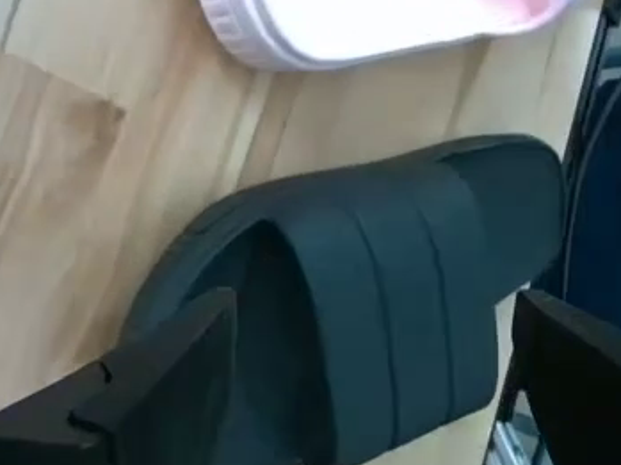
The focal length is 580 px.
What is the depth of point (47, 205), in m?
0.15
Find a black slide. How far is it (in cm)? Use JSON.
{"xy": [372, 255], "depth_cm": 17.4}
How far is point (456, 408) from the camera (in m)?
0.20
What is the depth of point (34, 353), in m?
0.16
